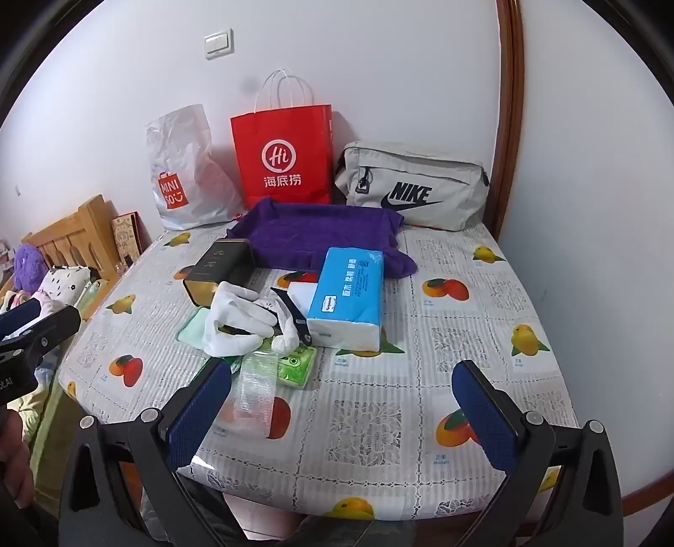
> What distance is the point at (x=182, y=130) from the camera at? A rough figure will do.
46 cm or so.
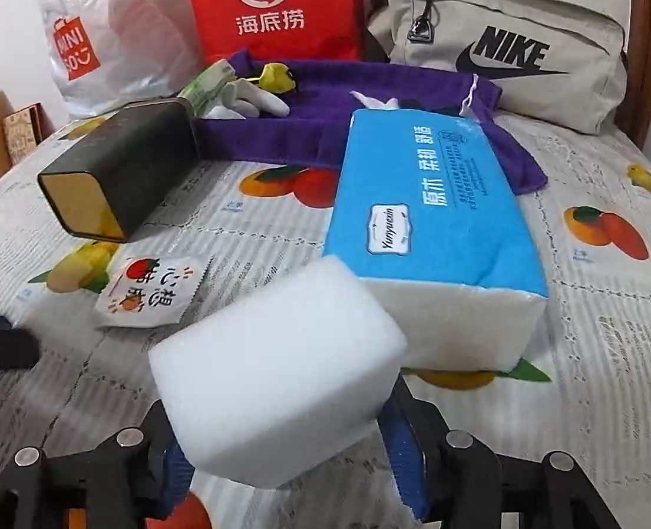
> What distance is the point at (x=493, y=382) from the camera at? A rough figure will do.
15 cm or so.
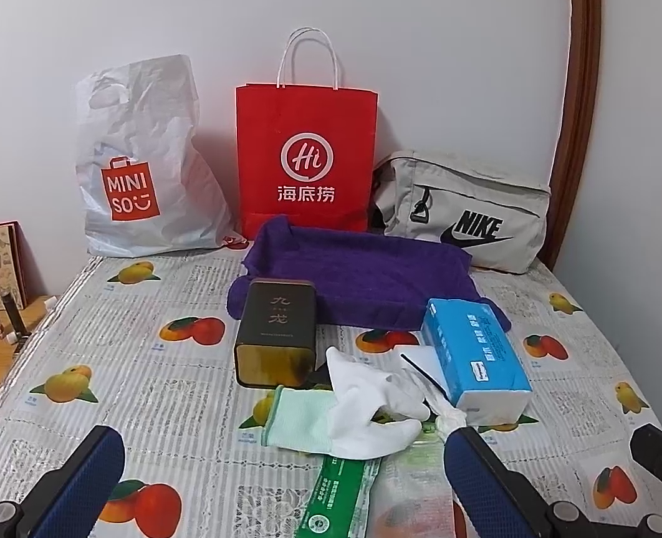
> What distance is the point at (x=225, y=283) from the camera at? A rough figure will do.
55 cm or so.
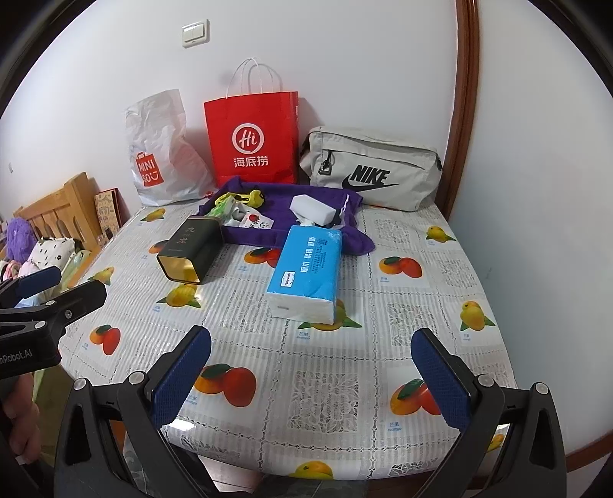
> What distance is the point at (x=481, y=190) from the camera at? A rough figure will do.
53 cm or so.
